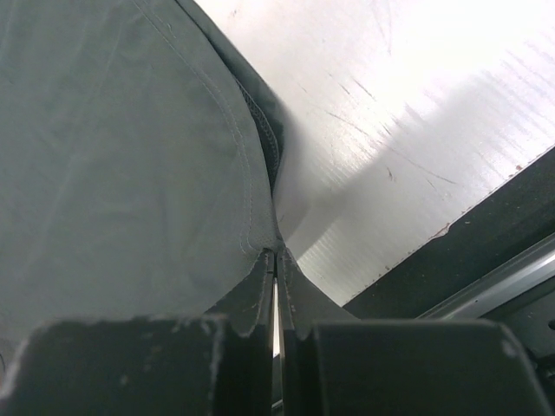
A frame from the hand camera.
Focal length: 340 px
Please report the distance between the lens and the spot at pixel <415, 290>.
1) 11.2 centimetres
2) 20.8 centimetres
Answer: 2)
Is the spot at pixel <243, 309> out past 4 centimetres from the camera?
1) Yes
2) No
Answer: 1)
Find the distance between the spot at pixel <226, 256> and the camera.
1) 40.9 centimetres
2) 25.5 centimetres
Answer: 2)
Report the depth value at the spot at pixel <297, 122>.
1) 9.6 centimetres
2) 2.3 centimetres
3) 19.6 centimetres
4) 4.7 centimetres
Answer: 3)
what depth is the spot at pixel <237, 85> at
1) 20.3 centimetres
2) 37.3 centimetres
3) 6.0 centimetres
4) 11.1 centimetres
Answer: 1)
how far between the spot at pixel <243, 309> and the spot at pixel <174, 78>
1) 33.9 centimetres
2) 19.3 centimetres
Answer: 2)
